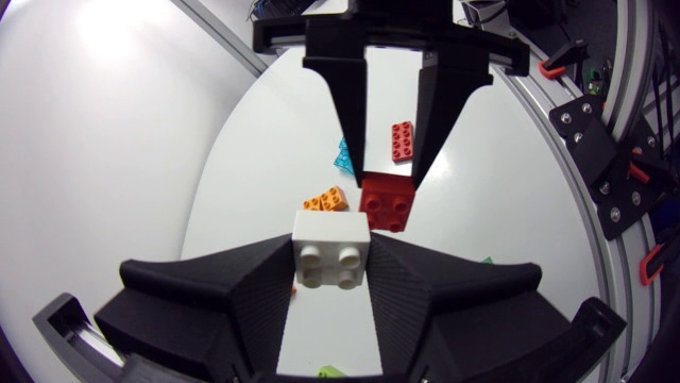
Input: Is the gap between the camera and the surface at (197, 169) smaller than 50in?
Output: Yes
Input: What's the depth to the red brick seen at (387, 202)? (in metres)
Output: About 0.133m
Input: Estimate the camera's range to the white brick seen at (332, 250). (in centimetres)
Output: About 9.8cm
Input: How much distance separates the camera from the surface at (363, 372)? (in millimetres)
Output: About 207mm
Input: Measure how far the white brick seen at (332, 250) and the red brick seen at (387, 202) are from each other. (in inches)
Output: About 2.0in
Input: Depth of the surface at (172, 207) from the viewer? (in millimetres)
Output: About 664mm
